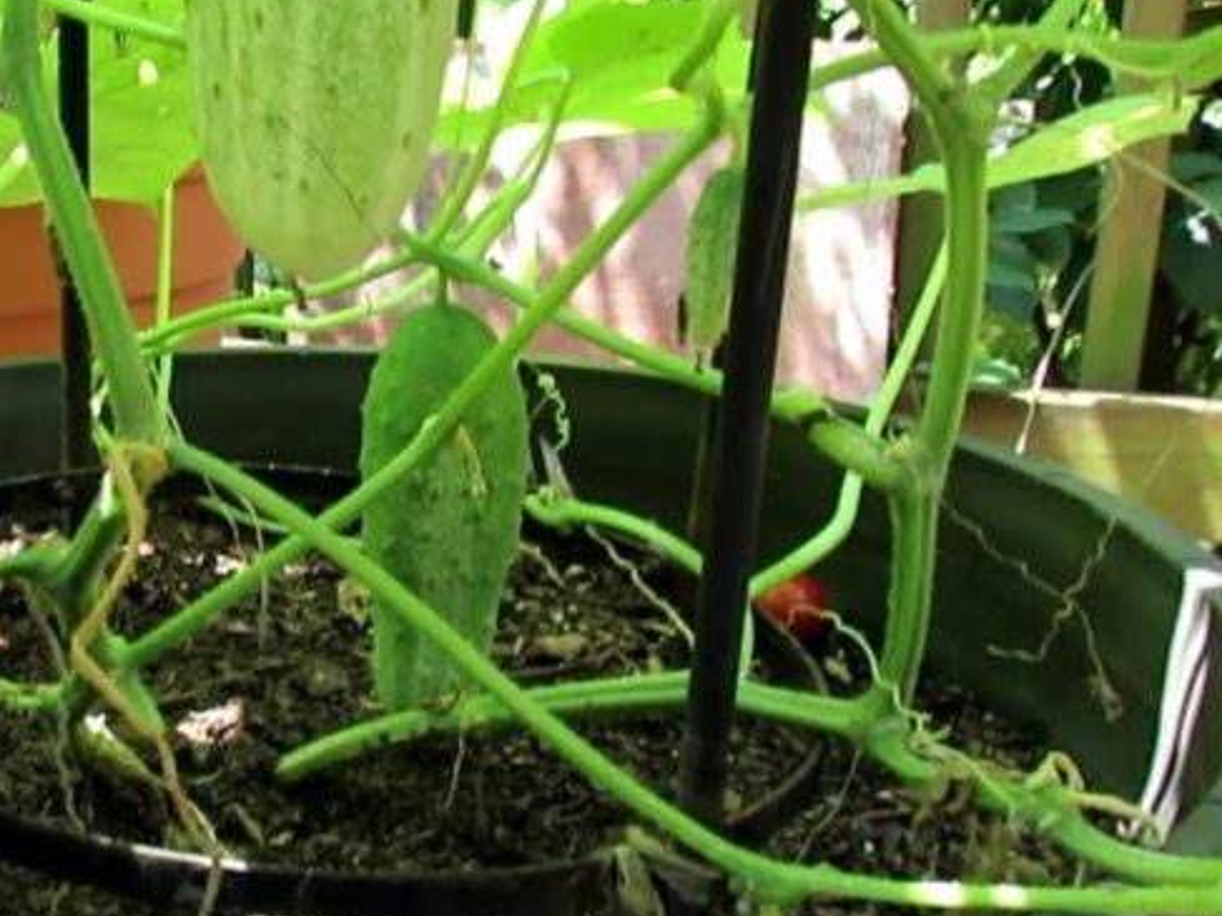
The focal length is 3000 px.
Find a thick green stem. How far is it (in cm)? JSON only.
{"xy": [560, 706], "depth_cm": 85.5}
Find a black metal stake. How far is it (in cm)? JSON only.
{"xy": [84, 156], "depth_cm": 92.4}
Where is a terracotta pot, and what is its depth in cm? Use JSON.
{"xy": [1, 272], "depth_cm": 129.1}
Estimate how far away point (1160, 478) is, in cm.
159.6
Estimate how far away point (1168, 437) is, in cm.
160.5
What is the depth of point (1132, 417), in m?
1.621
